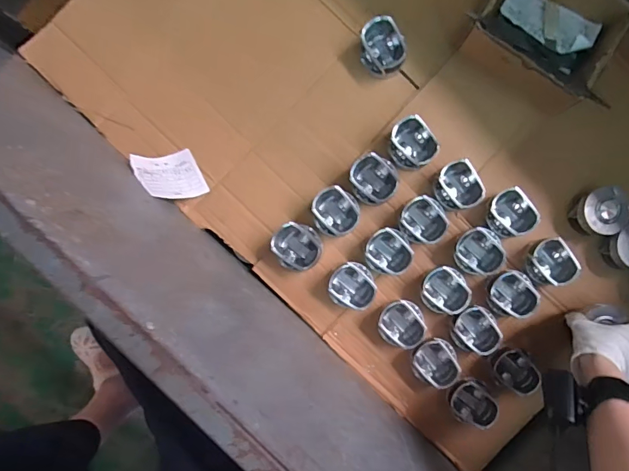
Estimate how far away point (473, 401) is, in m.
0.661
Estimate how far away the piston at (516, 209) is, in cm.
66.4
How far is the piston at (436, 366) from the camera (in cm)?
67.7
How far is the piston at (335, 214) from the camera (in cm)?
66.9
